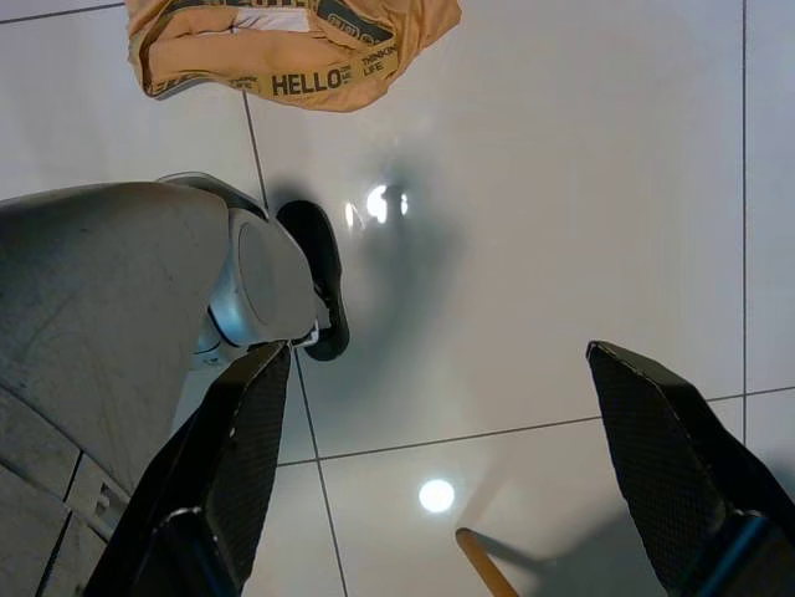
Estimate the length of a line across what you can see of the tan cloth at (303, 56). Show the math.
Real size ≈ 31.4 cm
Endpoints: (129, 56), (416, 56)
Apparent size = 416 - 129 = 287 px
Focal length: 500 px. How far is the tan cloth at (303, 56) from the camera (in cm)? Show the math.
Depth = focal length · real size / apparent size = 500 · 31.4 / 287 = 54.7 cm
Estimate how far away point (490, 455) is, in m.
0.690
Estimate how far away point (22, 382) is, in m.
0.093
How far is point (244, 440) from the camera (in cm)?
8.1
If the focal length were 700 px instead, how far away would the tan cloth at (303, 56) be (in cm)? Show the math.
Depth = focal length · real size / apparent size = 700 · 31.4 / 287 = 76.6 cm
